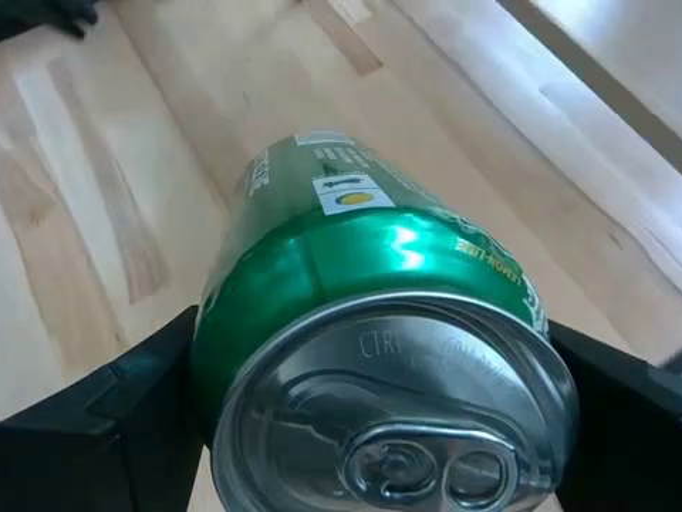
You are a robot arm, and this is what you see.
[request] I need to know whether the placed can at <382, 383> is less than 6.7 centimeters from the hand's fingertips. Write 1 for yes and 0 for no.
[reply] 1
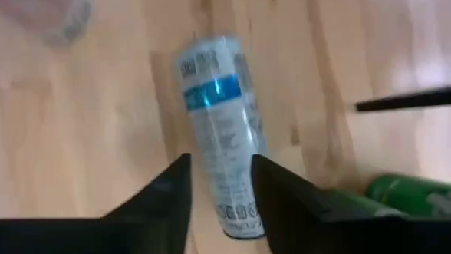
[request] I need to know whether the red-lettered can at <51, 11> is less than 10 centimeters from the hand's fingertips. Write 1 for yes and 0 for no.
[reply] 0
